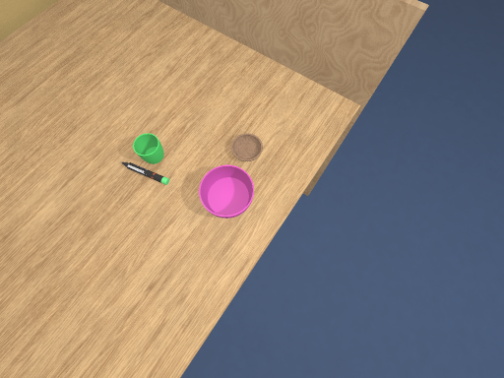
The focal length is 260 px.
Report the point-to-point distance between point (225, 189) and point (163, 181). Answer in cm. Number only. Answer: 14.8
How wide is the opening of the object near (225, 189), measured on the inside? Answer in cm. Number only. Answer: 11.6
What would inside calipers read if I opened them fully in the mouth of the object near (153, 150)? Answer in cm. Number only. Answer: 5.5
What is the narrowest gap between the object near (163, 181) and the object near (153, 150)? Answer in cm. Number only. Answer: 1.6
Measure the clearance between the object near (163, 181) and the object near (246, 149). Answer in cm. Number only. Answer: 16.6
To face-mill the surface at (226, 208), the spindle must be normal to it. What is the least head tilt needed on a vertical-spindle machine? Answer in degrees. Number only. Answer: 0
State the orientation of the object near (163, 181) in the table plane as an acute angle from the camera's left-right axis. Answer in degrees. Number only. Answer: 23
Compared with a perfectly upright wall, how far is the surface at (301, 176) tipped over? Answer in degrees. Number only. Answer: 90
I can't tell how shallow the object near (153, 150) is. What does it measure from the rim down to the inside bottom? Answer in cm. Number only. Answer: 5.2
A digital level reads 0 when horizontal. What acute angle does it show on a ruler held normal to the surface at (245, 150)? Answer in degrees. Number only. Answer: 90
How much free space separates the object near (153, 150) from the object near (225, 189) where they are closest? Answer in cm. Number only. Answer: 13.0
